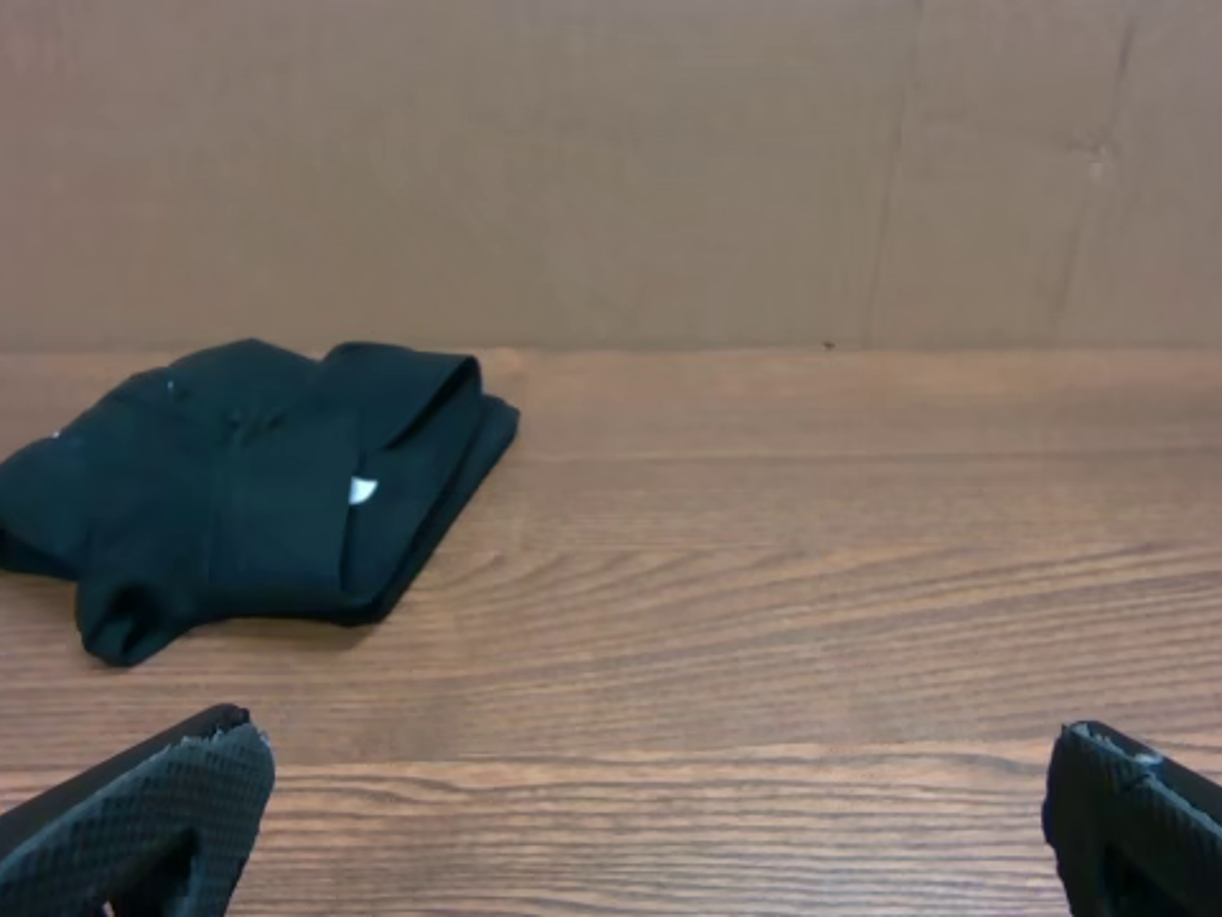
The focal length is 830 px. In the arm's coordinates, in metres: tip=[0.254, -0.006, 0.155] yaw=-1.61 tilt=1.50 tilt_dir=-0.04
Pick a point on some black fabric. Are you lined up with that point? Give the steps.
Black fabric: pixel (174, 505)
Spot straight below the gripper: below the picture
Gap right in the picture ~ -0.208 m
Gap up in the picture ~ 0.233 m
Picture right, in the arm's axes = (cos(yaw), sin(yaw)) = (cos(-1.61), sin(-1.61)) = (-0.039, -0.999)
Picture up, in the arm's axes = (-sin(yaw), cos(yaw)) = (0.999, -0.039)
Move = gap right * picture right + gap up * picture up = -0.208 * (-0.039, -0.999) + 0.233 * (0.999, -0.039) = (0.241, 0.199) m
Target = tip + move = (0.254, -0.006) + (0.241, 0.199) = (0.495, 0.193) m
Length of the move = sqrt(0.241**2 + 0.199**2) = 0.313 m
Lined up (within 0.02 m)? 0.313 >= 0.02, so no
